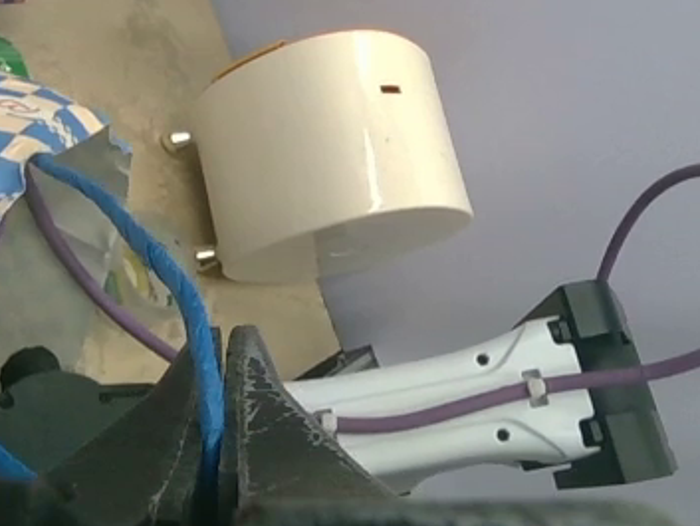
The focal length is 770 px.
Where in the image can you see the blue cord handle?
(171, 266)

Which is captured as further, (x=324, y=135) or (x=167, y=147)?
(x=167, y=147)

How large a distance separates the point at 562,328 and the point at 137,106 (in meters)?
0.522

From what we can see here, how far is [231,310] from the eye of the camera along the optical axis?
77.9cm

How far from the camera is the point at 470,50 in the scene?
2.838ft

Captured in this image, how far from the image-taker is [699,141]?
786 millimetres

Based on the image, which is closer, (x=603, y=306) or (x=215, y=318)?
(x=603, y=306)

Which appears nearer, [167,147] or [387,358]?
[167,147]

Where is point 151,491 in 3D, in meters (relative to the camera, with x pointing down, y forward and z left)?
(0.022, 0.073, 0.019)

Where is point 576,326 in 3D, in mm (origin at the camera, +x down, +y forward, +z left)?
(29, 373, -104)

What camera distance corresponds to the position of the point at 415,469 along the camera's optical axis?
0.359 metres

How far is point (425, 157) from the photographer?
2.198ft

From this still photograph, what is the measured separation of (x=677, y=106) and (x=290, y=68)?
39.8 cm

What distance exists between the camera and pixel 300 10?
0.940 metres

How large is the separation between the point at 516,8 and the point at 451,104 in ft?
0.405

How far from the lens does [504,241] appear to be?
888mm

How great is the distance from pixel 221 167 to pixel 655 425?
1.482 feet

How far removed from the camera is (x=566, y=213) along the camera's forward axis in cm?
85.3
